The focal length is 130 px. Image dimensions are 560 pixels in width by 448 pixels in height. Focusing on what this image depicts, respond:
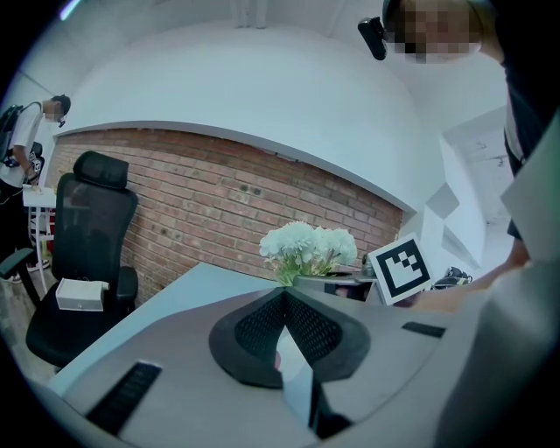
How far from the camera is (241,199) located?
66.7cm

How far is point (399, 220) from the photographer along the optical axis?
82.9 cm

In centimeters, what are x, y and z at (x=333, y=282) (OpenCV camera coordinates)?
(7.1, 8.3, 16.6)

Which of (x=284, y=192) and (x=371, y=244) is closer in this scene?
(x=284, y=192)

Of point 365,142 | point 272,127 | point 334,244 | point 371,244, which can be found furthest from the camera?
point 371,244

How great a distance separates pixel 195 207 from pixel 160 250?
34.1 centimetres

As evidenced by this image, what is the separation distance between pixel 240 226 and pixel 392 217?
1.046 metres

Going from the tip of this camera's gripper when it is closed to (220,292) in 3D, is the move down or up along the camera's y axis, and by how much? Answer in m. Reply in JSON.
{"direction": "down", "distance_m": 0.214}

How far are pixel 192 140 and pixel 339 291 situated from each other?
0.954 m

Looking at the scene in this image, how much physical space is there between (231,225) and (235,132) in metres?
0.461

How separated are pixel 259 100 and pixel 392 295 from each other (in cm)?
86.5

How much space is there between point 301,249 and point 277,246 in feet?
0.141

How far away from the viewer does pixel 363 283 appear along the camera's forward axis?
0.457 ft

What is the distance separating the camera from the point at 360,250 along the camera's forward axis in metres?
0.774

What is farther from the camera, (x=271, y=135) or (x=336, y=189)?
(x=336, y=189)

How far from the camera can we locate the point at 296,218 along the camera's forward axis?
2.331 feet

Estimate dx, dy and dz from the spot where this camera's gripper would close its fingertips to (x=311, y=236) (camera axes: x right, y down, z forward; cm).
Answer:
(3.8, -3.1, 9.1)

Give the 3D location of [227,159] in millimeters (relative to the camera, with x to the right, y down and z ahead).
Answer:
(-301, -341, 651)

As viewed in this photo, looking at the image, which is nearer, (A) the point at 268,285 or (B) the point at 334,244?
(B) the point at 334,244

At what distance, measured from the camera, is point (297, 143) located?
56.7cm

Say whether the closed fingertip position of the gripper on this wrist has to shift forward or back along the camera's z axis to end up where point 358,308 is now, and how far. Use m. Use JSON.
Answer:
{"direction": "back", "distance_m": 0.044}

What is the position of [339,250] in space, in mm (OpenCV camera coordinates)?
(87, 44, 193)

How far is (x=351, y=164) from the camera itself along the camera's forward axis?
607 millimetres

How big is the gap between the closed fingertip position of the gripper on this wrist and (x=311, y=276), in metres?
0.104

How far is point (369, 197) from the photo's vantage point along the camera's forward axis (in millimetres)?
781

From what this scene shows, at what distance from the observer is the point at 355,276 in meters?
0.168

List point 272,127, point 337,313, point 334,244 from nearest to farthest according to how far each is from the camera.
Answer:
1. point 337,313
2. point 334,244
3. point 272,127
